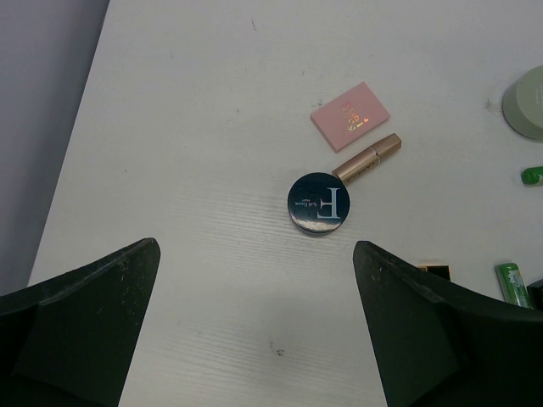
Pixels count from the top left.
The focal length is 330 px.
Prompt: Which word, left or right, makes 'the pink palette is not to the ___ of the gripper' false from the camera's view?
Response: right

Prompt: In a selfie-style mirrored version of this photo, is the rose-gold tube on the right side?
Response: no

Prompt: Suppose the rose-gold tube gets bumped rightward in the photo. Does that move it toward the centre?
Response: no

